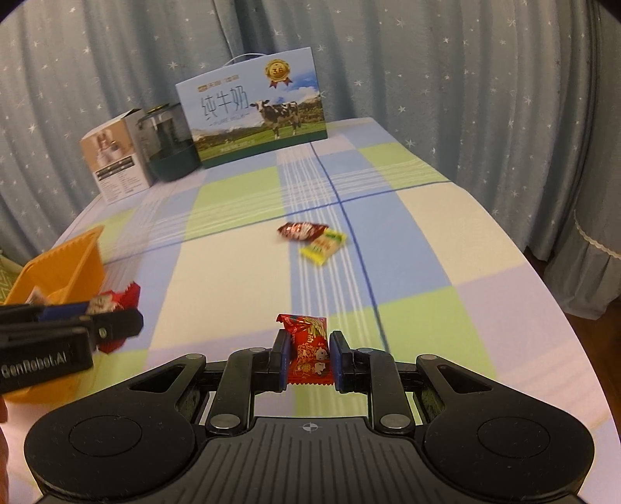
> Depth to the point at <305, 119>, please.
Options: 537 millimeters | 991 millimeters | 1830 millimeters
537 millimeters
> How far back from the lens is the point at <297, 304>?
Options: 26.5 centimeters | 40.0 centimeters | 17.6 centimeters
26.5 centimeters
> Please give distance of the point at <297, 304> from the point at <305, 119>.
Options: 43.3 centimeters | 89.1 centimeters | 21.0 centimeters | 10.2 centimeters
43.3 centimeters
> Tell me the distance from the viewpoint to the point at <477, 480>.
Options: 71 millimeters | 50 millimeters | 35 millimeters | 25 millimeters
35 millimeters
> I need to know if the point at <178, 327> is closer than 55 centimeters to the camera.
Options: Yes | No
Yes
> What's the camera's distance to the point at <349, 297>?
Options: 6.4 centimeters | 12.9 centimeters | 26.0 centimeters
26.0 centimeters
